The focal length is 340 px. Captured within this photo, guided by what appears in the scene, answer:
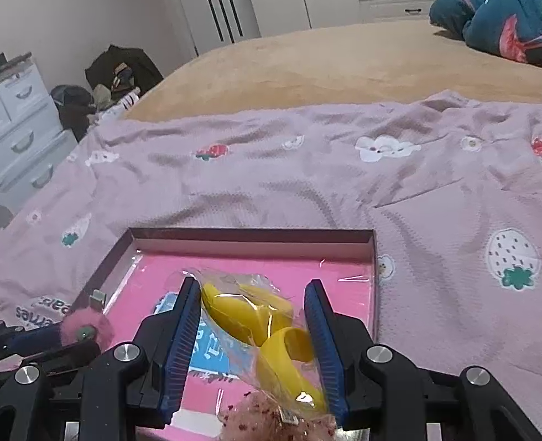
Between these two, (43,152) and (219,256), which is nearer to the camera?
(219,256)

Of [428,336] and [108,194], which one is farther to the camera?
[108,194]

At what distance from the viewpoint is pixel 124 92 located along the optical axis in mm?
1799

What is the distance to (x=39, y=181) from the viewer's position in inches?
50.77

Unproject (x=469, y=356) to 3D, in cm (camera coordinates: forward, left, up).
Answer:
(22.4, -16.0, -11.0)

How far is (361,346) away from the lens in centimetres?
8.4

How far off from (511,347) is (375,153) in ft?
1.065

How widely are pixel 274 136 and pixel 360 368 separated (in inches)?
20.61

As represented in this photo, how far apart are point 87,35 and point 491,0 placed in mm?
2399

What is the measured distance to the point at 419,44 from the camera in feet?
3.164

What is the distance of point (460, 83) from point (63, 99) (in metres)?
1.770

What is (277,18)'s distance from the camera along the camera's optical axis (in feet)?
7.384

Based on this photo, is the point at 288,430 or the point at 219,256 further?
the point at 219,256

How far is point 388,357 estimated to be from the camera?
77 mm

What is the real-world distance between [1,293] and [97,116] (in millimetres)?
1441

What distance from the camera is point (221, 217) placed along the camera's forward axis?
431 mm

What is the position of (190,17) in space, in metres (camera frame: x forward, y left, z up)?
(2.875, 0.781, 2.011)

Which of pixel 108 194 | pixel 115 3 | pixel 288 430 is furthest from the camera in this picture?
pixel 115 3

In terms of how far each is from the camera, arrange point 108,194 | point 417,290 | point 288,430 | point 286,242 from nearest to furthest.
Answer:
point 288,430 < point 417,290 < point 286,242 < point 108,194

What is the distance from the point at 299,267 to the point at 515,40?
0.945m

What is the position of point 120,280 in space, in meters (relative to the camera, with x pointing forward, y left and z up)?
(0.392, 0.187, -0.076)

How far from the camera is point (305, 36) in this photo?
1.323m

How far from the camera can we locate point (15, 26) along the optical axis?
51.63 inches
